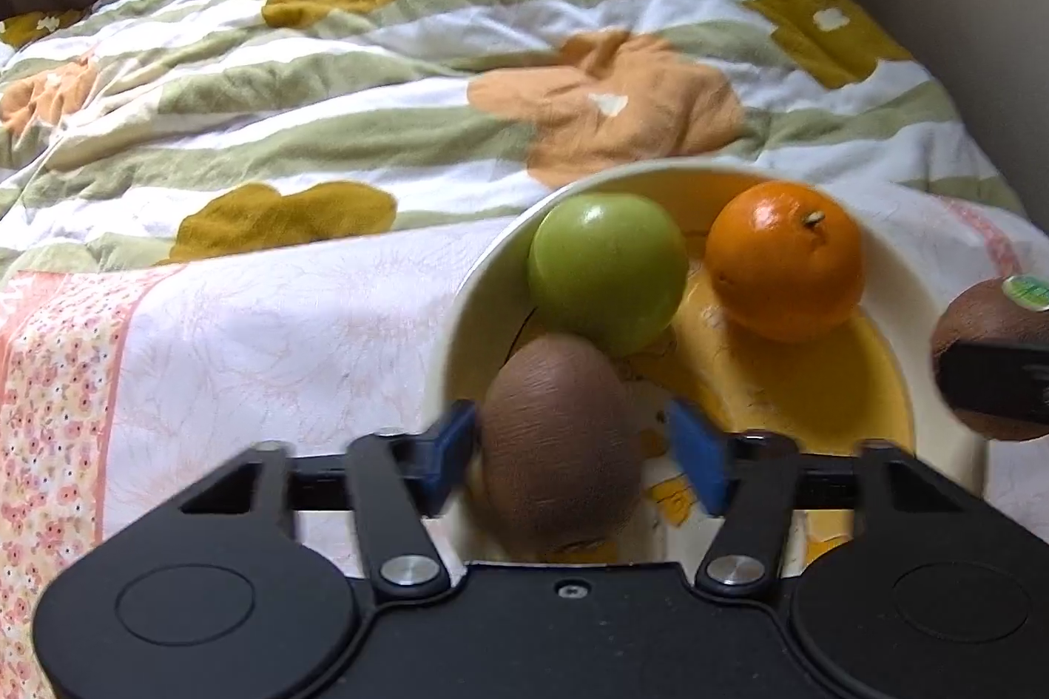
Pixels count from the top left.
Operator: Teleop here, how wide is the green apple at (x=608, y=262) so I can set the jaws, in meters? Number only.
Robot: 0.05
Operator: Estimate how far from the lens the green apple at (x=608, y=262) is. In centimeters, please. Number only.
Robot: 17
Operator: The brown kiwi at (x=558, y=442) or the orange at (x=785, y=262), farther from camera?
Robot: orange
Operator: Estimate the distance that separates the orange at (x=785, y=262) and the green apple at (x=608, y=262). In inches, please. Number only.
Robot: 2
